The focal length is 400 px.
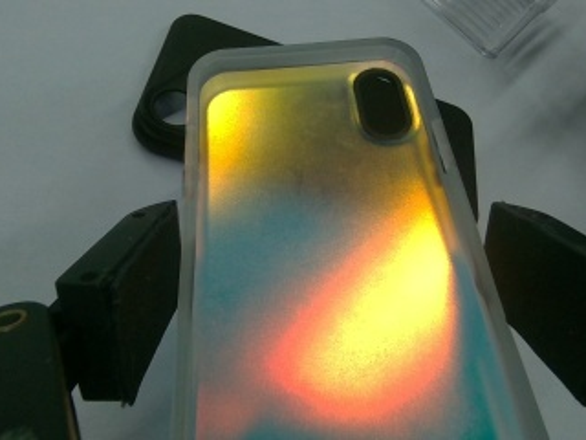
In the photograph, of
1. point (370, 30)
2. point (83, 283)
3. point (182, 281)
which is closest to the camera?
point (83, 283)

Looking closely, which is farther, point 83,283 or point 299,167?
point 299,167

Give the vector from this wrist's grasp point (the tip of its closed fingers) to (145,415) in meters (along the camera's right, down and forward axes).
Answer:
(-0.059, 0.063, 0.021)

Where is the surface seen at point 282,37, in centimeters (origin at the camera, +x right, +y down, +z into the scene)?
(-0.5, -9.9, 21.6)

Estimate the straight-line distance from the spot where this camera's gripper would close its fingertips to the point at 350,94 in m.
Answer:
0.038

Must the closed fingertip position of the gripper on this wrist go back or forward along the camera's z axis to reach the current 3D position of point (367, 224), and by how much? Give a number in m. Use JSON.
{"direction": "back", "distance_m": 0.021}

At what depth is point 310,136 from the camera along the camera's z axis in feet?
0.340

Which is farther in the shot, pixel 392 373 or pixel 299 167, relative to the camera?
pixel 299 167

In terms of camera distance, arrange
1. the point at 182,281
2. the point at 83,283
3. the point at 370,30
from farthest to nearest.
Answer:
1. the point at 370,30
2. the point at 182,281
3. the point at 83,283

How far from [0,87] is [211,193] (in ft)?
0.424

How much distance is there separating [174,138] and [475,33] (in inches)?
8.56

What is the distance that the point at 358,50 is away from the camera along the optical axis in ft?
0.398

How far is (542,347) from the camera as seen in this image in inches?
3.36

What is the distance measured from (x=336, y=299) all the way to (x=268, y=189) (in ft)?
0.101

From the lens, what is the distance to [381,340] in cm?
8.0

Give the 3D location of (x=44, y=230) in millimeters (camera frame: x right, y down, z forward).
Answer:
(-91, 4, 145)

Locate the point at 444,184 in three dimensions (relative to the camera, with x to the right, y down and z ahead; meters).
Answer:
(0.036, -0.008, 0.095)

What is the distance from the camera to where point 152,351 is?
0.271ft

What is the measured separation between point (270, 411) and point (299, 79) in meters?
0.088

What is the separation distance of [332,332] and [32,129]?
5.87 inches

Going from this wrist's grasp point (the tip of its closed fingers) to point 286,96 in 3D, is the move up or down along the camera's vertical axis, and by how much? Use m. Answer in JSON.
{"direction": "up", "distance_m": 0.037}

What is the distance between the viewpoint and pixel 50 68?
17.1 centimetres

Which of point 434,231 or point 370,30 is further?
point 370,30

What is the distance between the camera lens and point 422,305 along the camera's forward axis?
83mm

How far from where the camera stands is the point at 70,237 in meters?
0.146

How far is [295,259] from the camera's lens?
0.088 metres

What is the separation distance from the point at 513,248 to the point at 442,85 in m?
0.175
